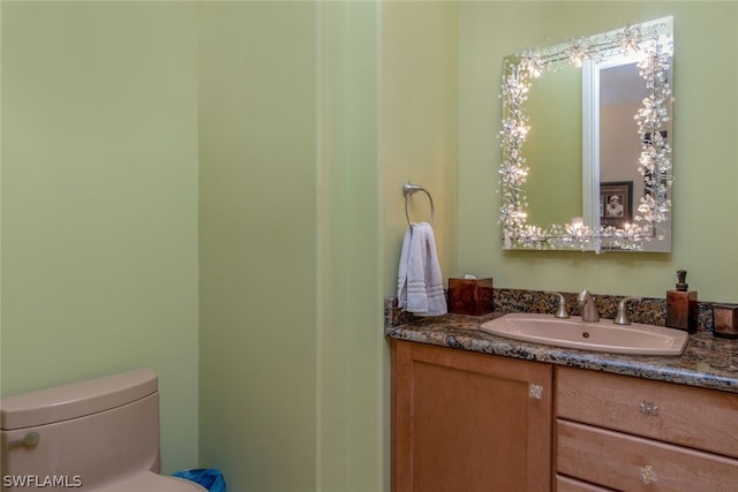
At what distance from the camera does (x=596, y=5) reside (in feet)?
5.03

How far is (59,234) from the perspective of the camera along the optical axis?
1.31 metres

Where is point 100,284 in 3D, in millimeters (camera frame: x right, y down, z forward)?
(-950, 135, 1408)

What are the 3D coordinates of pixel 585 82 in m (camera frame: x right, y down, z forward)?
(0.84, -0.64, 1.55)

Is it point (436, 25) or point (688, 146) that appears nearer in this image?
point (688, 146)

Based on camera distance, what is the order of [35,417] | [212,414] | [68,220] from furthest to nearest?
[212,414] > [68,220] > [35,417]

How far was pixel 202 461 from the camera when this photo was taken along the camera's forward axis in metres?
1.66

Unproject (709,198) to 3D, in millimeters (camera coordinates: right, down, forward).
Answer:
(1150, -160, 1342)

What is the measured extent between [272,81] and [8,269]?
39.9 inches

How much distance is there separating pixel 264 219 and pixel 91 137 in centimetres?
65

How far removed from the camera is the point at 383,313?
139 centimetres

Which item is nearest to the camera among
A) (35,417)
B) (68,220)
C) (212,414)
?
(35,417)

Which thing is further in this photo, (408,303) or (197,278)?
(197,278)

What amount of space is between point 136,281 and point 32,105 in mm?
657

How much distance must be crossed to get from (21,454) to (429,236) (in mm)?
1370

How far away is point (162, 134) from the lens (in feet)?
5.13

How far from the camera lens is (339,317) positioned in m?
1.36

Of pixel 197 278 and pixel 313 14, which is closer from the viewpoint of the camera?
pixel 313 14

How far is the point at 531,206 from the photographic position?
1.67 meters

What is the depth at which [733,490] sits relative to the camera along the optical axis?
0.89m

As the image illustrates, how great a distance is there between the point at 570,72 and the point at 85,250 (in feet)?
6.30

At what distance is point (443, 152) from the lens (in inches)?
68.9

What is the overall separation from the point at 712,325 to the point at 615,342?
30 centimetres
